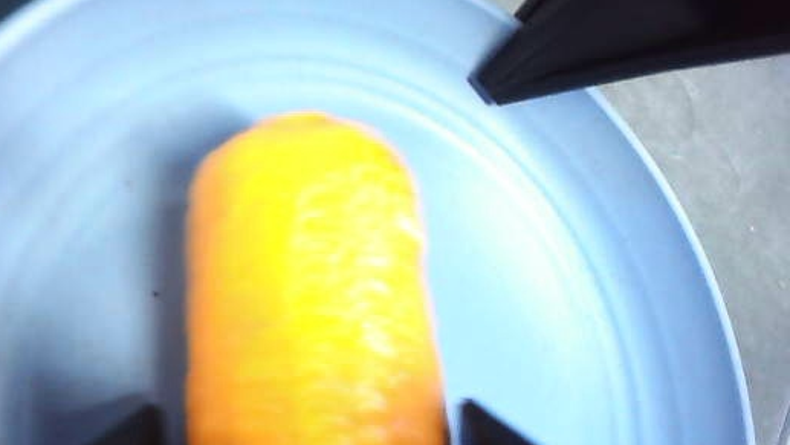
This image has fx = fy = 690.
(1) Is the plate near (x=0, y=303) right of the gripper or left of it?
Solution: Left
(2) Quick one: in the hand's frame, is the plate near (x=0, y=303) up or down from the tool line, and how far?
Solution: Up by 1.6 centimeters
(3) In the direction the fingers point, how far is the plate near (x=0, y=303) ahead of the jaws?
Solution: 1.6 centimeters
